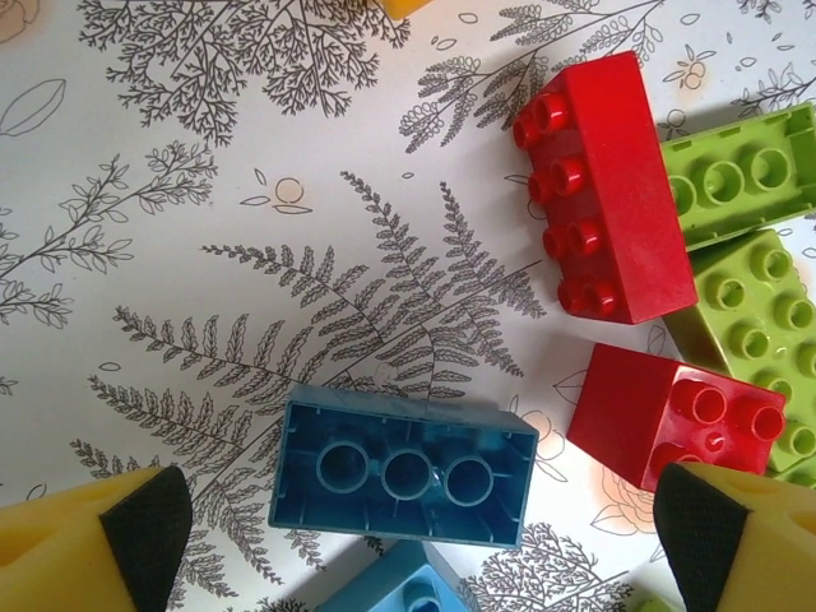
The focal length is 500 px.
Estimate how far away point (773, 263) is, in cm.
13.9
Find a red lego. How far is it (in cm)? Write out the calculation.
Position in the image: (588, 134)
Edge pixels: (567, 68), (634, 323)
Apparent span = √((634 - 567)² + (323 - 68)²) = 264 px
Real span ≈ 6.3 cm
Distance from the camera = focal length · real span / apparent span = 500 · 6.3 / 264 = 11.9 cm
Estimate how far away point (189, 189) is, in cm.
13.4
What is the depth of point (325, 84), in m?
0.138
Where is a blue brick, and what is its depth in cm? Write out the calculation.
Position in the image: (384, 466)
Edge pixels: (281, 455), (528, 483)
Apparent span = √((528 - 281)² + (483 - 455)²) = 249 px
Real span ≈ 6.3 cm
Distance from the camera = focal length · real span / apparent span = 500 · 6.3 / 249 = 12.7 cm
